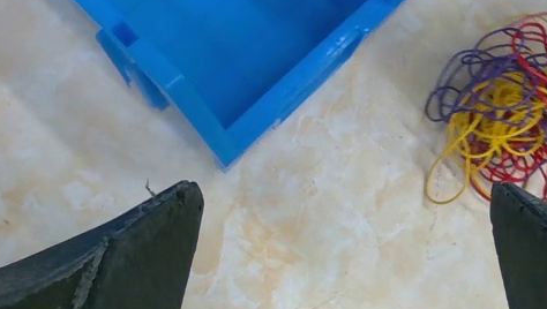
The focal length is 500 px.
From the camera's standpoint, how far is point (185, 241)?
0.14m

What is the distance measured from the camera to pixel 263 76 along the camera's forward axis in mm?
336

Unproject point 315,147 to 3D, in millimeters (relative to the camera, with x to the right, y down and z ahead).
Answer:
(29, -5, 335)

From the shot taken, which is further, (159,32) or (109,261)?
(159,32)

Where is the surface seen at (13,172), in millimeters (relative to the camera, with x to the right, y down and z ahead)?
(-152, 10, 319)

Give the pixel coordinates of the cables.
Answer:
(522, 110)

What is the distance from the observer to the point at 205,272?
1.042 ft

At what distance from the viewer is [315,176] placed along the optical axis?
332 mm

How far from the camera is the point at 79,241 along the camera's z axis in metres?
0.11

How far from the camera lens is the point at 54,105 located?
0.33 metres

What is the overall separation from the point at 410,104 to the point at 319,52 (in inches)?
3.72

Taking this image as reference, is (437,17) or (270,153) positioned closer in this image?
(270,153)

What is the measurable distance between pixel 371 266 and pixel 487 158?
0.11m

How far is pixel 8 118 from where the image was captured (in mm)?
324

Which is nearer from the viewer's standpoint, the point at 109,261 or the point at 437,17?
the point at 109,261

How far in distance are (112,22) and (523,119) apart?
257mm

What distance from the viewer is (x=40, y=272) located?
3.49 inches

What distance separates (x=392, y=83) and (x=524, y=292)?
24.9 cm
